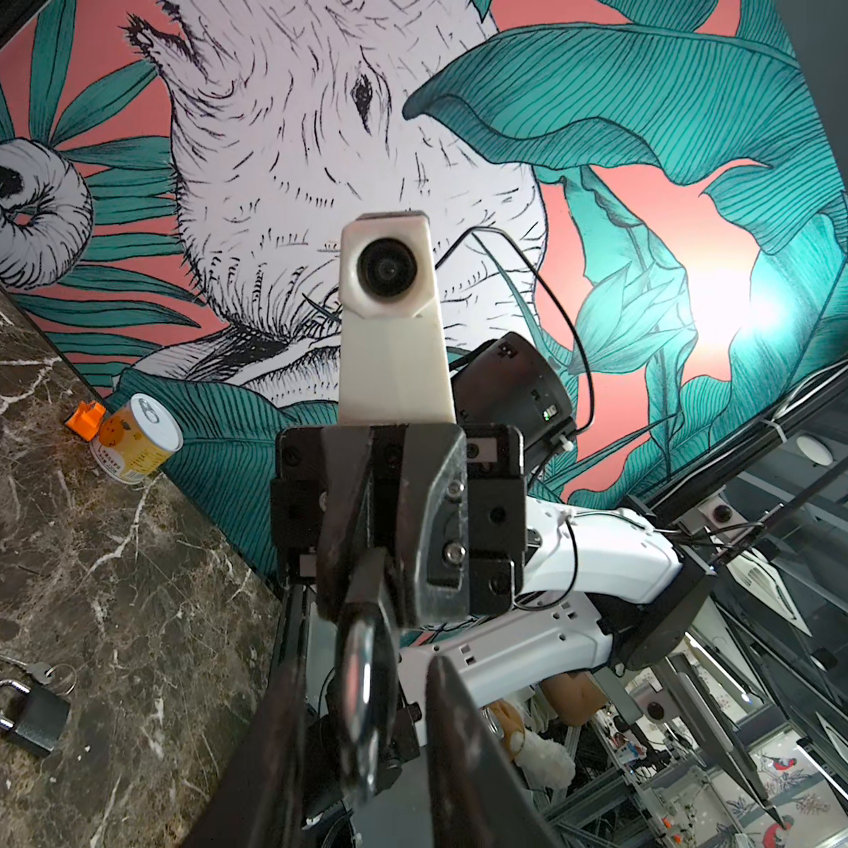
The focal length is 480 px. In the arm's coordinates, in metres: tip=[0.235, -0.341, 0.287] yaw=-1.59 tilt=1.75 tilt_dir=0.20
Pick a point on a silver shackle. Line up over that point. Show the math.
Silver shackle: at (360, 664)
Spot straight below the gripper: (345, 693)
Gap right in the image ≈ 0.001 m
Gap up in the image ≈ 0.006 m
Image right, in the arm's axes = (cos(yaw), sin(yaw)) = (cos(-1.59), sin(-1.59)) = (-0.019, -1.000)
Image up, in the arm's axes = (-sin(yaw), cos(yaw)) = (1.000, -0.019)
Move = gap right × image right + gap up × image up = 0.001 × (-0.019, -1.000) + 0.006 × (1.000, -0.019) = (0.006, -0.001) m
Goal = tip + move = (0.235, -0.341) + (0.006, -0.001) = (0.241, -0.342) m
Length of the move = √(0.006² + (-0.001)²) = 0.006 m
Lined up already (within 0.02 m)? 0.006 < 0.02, so yes
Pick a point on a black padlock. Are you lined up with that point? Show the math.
Black padlock: at (32, 716)
Spot straight below the gripper: (345, 693)
Gap right in the image ≈ -0.002 m
Gap up in the image ≈ 0.181 m, ignoring height (the point only appears below the landing spot because of the viewpoint)
Image right, in the arm's axes = (cos(yaw), sin(yaw)) = (cos(-1.59), sin(-1.59)) = (-0.019, -1.000)
Image up, in the arm's axes = (-sin(yaw), cos(yaw)) = (1.000, -0.019)
Move = gap right × image right + gap up × image up = -0.002 × (-0.019, -1.000) + 0.181 × (1.000, -0.019) = (0.181, -0.001) m
Goal = tip + move = (0.235, -0.341) + (0.181, -0.001) = (0.416, -0.342) m
Length of the move = √(0.181² + (-0.001)²) = 0.181 m
Lined up (within 0.02 m)? 0.181 ≥ 0.02, so no
